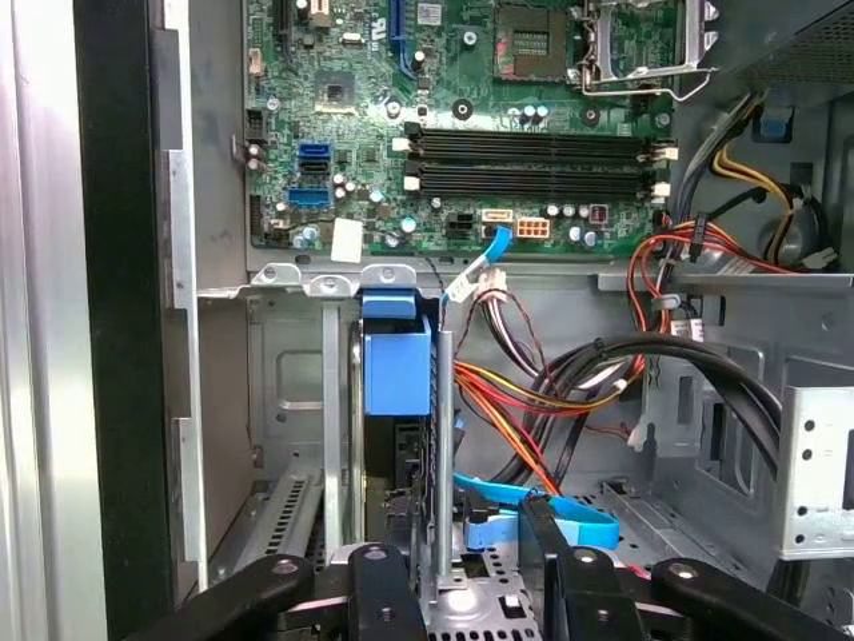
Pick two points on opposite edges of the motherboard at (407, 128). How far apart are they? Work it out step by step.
Real size: about 24.0 cm
Endpoints: (246, 128), (669, 128)
Apparent size = 669 - 246 = 423 px
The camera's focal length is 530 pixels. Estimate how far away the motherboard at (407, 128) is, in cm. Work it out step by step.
Distance from the camera = focal length * real size / apparent size = 530 * 24.0 / 423 = 30.1 cm
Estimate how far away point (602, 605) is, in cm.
8.8
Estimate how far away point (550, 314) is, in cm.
32.3
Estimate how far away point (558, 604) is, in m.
0.096
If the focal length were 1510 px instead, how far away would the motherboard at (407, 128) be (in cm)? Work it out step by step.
Distance from the camera = focal length * real size / apparent size = 1510 * 24.0 / 423 = 85.7 cm
